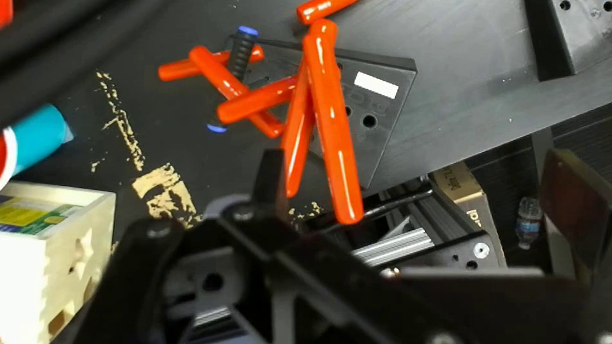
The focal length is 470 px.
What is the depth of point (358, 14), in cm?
51.4
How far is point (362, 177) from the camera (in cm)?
49.3
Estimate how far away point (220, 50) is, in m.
0.509
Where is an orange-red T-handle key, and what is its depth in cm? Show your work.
Location: (317, 46)
Edge pixels: (316, 21), (346, 224)
Span in pixels = √((346 − 316)² + (224 − 21)²) = 205 px
Real span ≈ 11.6 cm
Distance = focal length × real span ÷ span in pixels = 470 × 11.6 ÷ 205 = 26.6 cm
